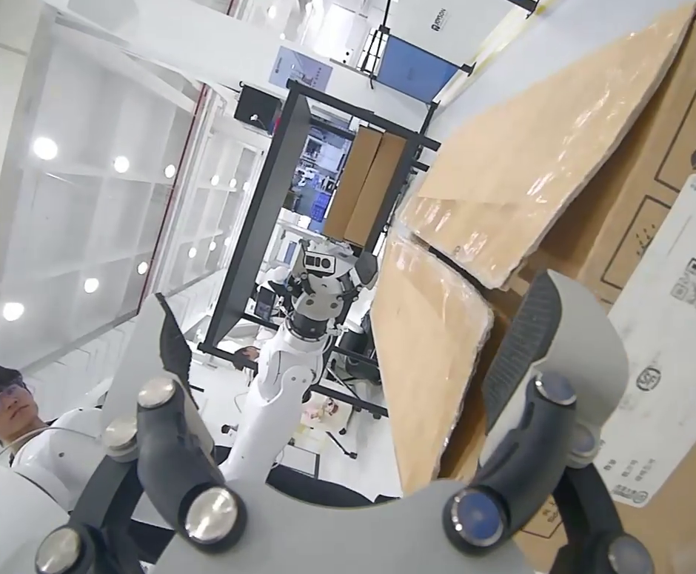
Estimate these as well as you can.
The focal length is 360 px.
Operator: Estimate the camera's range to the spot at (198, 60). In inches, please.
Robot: 139.8
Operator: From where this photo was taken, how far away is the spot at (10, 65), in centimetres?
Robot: 315.7
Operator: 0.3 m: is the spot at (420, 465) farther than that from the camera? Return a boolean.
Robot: false
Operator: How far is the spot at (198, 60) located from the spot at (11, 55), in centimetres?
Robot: 171.8
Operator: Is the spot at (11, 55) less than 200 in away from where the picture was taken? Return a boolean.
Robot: true
